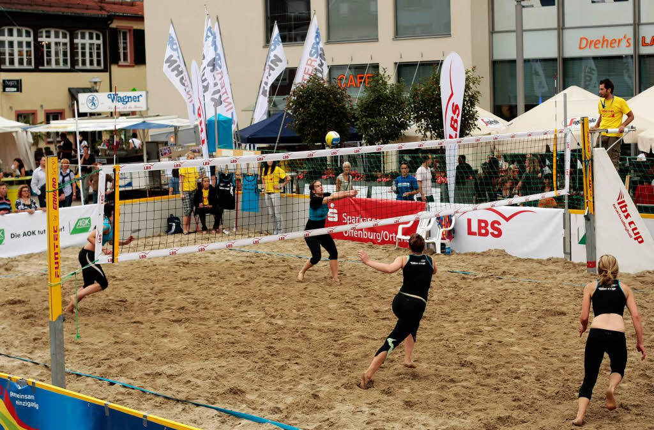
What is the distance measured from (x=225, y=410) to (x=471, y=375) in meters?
2.41

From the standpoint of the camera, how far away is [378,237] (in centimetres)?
1476

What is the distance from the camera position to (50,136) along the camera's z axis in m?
37.8

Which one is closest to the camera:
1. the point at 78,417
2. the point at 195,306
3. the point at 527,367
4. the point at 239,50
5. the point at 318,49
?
the point at 78,417

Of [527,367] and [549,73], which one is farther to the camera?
[549,73]

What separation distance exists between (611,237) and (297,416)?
6.76m

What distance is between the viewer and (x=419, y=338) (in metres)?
8.79

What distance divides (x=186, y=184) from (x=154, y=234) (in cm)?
122

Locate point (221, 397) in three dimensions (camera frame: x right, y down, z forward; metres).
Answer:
(-0.94, 1.63, 7.14)

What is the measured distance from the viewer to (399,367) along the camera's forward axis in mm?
7852

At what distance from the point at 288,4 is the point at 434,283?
59.9ft

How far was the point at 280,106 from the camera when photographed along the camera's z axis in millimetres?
27703

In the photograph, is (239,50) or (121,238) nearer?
(121,238)

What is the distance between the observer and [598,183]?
1135cm

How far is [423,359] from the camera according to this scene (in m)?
8.07

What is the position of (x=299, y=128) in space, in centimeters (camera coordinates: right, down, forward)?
(-73, -227, 2083)

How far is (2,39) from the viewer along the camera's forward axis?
36.8m

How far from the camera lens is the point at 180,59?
1959 centimetres

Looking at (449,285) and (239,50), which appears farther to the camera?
(239,50)

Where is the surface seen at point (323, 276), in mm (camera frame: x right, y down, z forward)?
(-54, 935, 12141)

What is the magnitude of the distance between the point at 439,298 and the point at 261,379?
12.2 ft

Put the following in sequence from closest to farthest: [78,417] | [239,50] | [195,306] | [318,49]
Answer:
[78,417]
[195,306]
[318,49]
[239,50]

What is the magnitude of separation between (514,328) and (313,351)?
7.96ft
